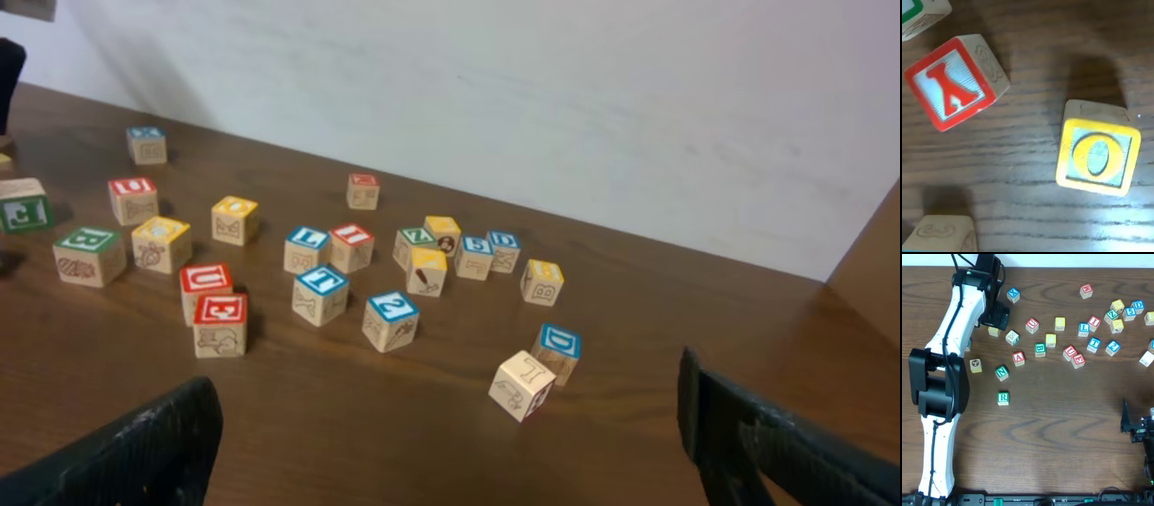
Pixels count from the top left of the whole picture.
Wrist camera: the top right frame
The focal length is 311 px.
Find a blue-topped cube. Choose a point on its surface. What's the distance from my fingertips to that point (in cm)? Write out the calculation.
Where the fingertips would meet: at (1019, 203), depth ~ 9.5 cm
Blue-topped cube: at (936, 242), depth ~ 15.3 cm
Forward = object depth - fingertip depth = 15.3 - 9.5 = 5.8 cm
Right of the fingertips ~ -4.2 cm
Down from the fingertips ~ 4.0 cm
Total distance = sqrt(forward**2 + right**2 + down**2) = sqrt(5.8**2 + (-4.2)**2 + 4.0**2) = 8.2 cm
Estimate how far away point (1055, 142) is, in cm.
15.6
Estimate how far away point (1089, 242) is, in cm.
16.5
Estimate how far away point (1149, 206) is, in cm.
15.6
